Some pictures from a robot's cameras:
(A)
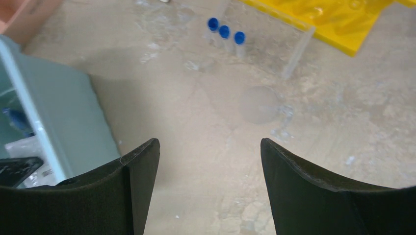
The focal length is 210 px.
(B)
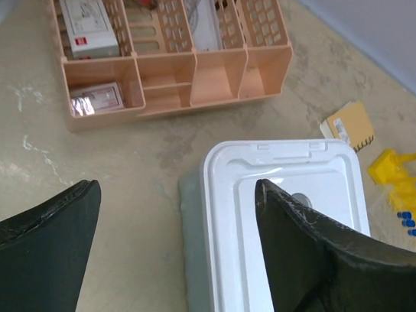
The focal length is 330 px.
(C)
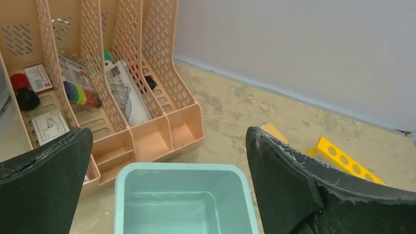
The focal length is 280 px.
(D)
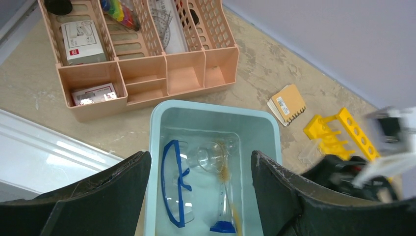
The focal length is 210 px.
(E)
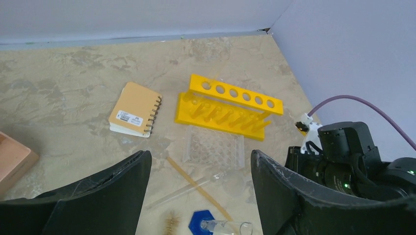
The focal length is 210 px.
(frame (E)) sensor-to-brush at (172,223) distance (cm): 39.7
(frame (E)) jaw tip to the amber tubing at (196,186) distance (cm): 31.6
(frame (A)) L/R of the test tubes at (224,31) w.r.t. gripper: right
